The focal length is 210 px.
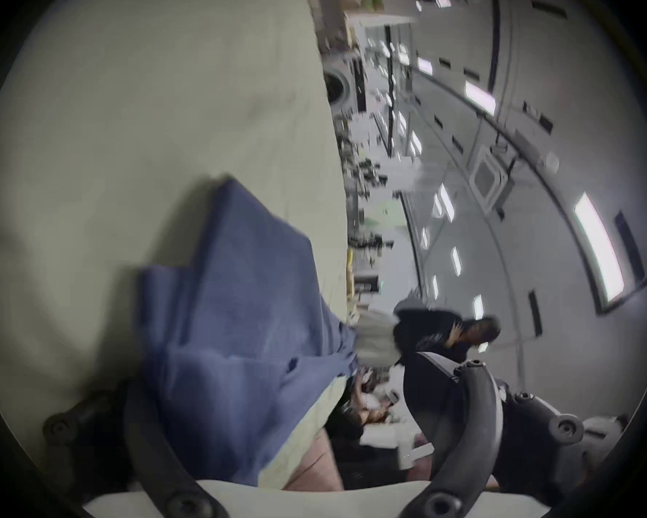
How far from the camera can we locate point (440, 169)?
649.2cm

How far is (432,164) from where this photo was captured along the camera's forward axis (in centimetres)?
642.8

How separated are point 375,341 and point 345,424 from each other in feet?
1.861

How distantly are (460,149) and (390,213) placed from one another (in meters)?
4.728

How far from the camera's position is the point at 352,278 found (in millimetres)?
1190

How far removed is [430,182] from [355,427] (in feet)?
27.312

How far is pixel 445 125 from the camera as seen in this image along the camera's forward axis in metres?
6.817

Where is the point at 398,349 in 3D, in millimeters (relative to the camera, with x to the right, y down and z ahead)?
(478, 572, 1180)

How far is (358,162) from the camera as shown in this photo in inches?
237.29

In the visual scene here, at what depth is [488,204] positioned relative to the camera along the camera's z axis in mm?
3066

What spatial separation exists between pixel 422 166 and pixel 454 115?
3.023 metres

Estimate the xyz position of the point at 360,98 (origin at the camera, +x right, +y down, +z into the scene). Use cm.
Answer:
(35.7, -146.8, 149.4)

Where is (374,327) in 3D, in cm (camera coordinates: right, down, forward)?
(32.2, 42.9, 122.7)

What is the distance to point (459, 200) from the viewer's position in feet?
23.207

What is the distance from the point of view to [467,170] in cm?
632.6

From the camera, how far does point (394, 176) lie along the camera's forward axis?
278.16 inches
